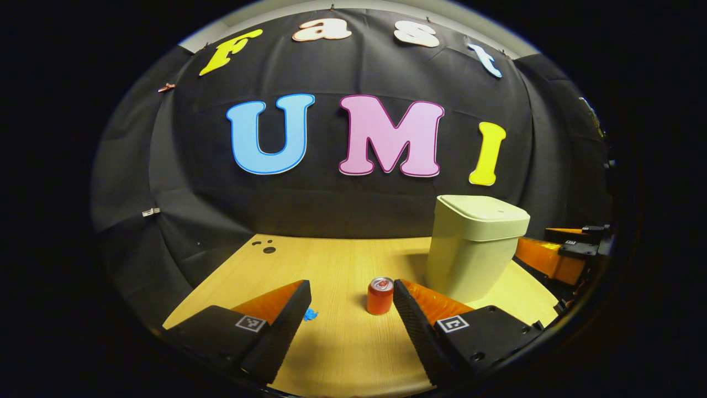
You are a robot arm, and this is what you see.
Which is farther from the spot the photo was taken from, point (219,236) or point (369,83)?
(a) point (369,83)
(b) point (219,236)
(b) point (219,236)
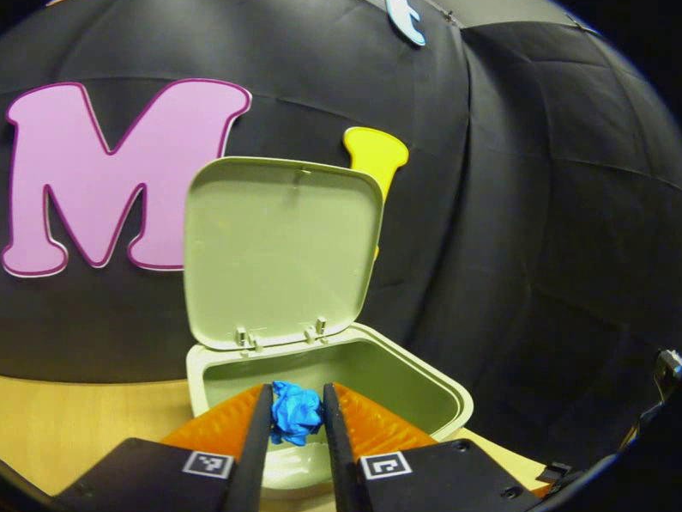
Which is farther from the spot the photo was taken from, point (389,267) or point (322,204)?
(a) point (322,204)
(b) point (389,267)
(b) point (389,267)
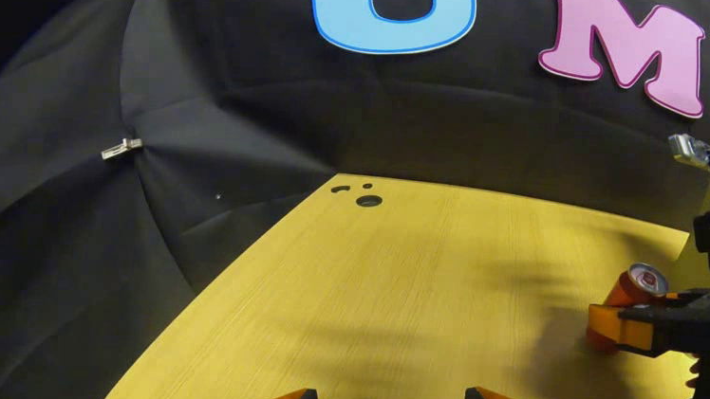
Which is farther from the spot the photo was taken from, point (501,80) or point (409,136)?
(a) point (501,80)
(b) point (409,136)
(b) point (409,136)
